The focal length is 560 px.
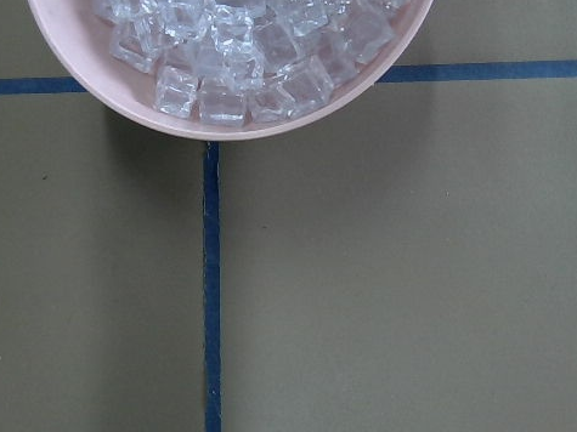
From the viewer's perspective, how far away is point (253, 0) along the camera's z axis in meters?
0.292

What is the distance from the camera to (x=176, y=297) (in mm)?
362

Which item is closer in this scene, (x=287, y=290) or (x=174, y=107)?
(x=174, y=107)

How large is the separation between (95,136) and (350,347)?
21.3 centimetres

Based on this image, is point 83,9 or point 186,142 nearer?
point 83,9

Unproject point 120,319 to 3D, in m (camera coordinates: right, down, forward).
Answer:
(-0.108, 0.067, 0.365)

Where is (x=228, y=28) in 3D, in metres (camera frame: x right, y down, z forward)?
(-0.032, -0.100, 0.294)

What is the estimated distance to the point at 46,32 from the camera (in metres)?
0.264

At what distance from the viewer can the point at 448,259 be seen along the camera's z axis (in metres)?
0.353

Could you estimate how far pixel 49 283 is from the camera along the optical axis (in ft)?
1.203

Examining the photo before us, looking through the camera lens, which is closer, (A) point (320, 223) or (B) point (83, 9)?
(B) point (83, 9)

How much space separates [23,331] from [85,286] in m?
0.051

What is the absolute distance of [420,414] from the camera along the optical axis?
0.357 m

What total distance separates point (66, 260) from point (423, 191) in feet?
0.767

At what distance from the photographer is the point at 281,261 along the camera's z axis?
358mm

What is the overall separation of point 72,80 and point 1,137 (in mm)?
60

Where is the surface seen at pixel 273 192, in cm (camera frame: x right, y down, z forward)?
(-0.9, -1.5, 35.7)

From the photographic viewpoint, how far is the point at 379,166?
0.353 metres

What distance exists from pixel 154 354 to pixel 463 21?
0.945 feet

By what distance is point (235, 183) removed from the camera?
35.8cm

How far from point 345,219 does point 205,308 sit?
0.106 m
